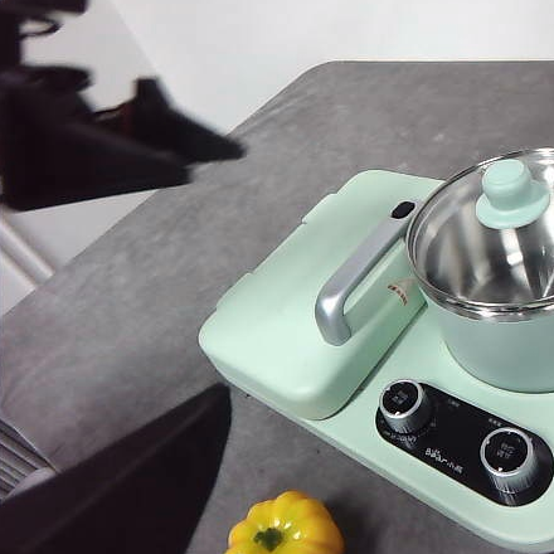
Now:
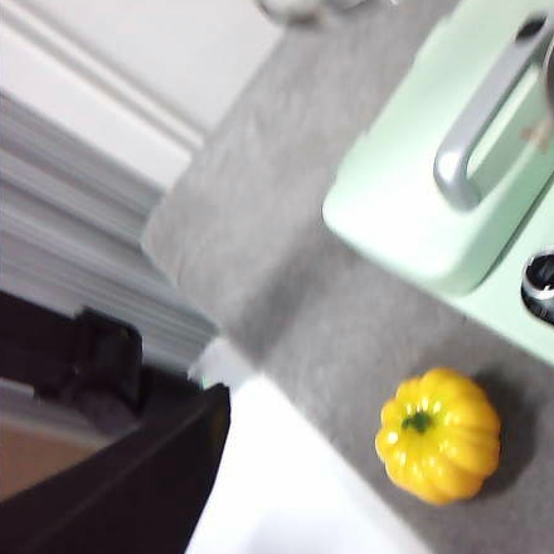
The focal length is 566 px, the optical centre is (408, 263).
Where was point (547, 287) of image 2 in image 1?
[398, 412]
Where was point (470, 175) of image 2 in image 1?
[345, 313]
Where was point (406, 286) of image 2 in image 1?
[264, 417]
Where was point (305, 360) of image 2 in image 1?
hidden
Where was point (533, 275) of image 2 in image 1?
[388, 400]
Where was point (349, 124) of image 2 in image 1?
[227, 266]
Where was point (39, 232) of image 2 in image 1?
out of view
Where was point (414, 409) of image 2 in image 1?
[266, 526]
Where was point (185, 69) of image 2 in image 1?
hidden
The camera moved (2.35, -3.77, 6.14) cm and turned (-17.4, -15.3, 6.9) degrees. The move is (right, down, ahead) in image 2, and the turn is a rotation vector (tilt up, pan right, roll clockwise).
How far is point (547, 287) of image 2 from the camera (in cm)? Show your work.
Same point in image 1: (398, 412)
Lens distortion: small
Corrected for the turn = (398, 412) rotated by (17.4, 15.3, -6.9) degrees = (559, 229)
Disparity in y = 229 - 287 = -58 px
Pixels from centre = 229 - 263 = -34 px
Depth = (focal length * move down - pixels from centre * move ahead) / disparity = (566 * (-3.77) - (-34) * 6.14) / (-58) = (-2133.82 - (-208.76)) / (-58) = -1925.06 / (-58) = 33.2 cm
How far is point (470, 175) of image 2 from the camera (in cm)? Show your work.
Same point in image 1: (345, 313)
Lens distortion: small
Corrected for the turn = (345, 313) rotated by (17.4, 15.3, -6.9) degrees = (494, 136)
Disparity in y = 136 - 175 = -39 px
Pixels from centre = 136 - 263 = -127 px
Depth = (focal length * move down - pixels from centre * move ahead) / disparity = (566 * (-3.77) - (-127) * 6.14) / (-39) = (-2133.82 - (-779.78)) / (-39) = -1354.04 / (-39) = 34.7 cm
